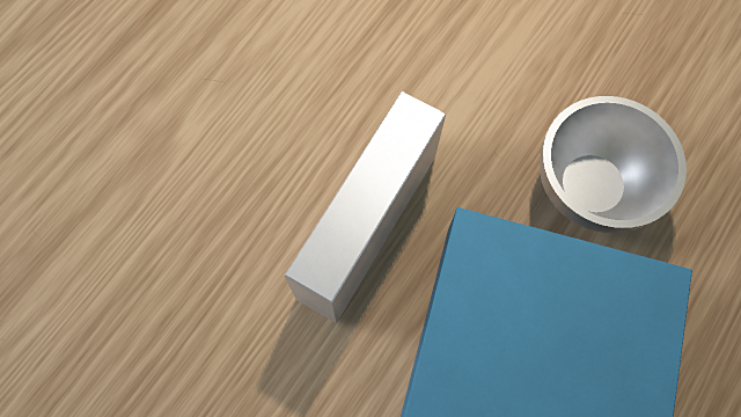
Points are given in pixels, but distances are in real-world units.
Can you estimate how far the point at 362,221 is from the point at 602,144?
~7.3 in
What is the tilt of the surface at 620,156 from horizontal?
~45°
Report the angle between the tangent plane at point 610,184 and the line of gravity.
~90°
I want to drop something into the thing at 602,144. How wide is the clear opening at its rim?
~3.0 in
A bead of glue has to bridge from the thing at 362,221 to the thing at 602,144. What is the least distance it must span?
~2.5 in
